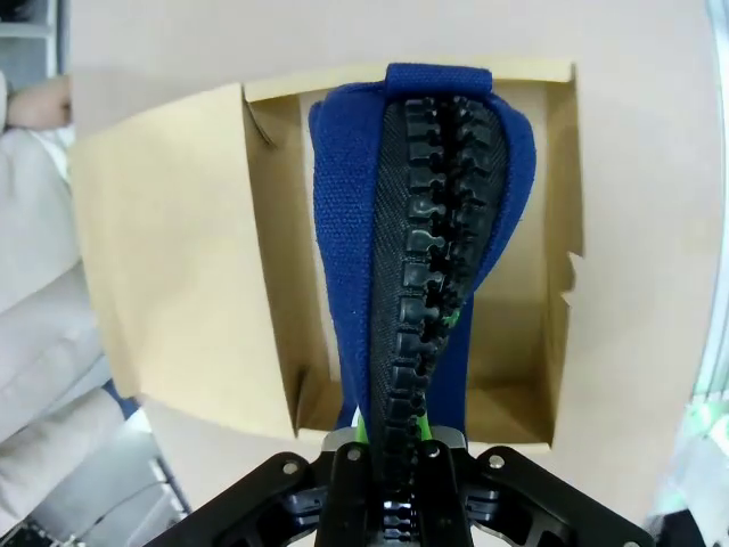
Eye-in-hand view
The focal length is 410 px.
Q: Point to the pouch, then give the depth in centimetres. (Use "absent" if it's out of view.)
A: (x=342, y=228), 9.0 centimetres
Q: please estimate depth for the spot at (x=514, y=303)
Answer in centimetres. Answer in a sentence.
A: The camera sees the spot at (x=514, y=303) at a depth of 31.0 centimetres.
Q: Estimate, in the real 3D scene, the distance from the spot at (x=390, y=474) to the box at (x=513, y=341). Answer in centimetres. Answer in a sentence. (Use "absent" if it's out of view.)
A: The 3D distance between the spot at (x=390, y=474) and the box at (x=513, y=341) comes to 24.9 centimetres.
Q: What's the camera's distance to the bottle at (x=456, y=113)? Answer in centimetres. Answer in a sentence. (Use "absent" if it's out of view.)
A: absent
